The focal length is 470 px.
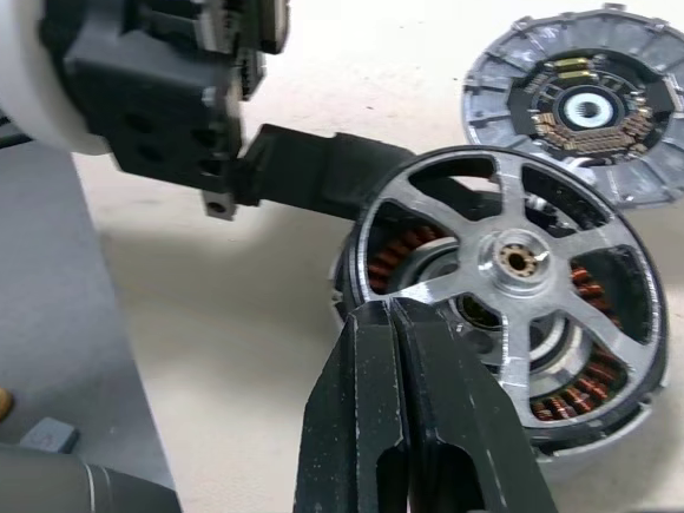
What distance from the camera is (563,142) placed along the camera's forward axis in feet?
0.50

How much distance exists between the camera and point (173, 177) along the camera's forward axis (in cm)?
11.3

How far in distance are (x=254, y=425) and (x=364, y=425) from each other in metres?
0.08

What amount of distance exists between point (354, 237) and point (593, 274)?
68 millimetres

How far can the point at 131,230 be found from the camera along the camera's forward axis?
7.16 inches

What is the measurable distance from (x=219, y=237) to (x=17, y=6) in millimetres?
102

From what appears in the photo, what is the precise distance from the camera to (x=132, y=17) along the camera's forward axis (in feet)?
0.30

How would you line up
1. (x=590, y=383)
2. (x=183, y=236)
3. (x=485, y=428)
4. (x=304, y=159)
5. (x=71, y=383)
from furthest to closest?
(x=71, y=383) → (x=183, y=236) → (x=304, y=159) → (x=590, y=383) → (x=485, y=428)

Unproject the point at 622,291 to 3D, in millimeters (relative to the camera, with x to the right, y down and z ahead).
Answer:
(75, 10, 124)

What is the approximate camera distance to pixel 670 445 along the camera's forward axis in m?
0.12

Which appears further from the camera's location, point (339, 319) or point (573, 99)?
point (573, 99)

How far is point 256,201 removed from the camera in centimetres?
14.0

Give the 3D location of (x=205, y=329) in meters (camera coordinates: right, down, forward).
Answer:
(-0.045, 0.024, 0.151)

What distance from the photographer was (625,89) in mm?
158

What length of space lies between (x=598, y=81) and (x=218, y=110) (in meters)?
0.13

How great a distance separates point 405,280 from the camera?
0.13 m

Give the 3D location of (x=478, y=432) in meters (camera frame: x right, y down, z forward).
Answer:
(0.018, 0.023, 0.060)

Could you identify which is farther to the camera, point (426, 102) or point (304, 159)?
point (426, 102)

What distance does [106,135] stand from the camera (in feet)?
0.34

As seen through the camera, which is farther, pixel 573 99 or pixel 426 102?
pixel 426 102

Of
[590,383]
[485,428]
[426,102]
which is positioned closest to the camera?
[485,428]

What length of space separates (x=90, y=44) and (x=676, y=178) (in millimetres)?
161

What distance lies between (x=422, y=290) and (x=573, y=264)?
4.8 centimetres
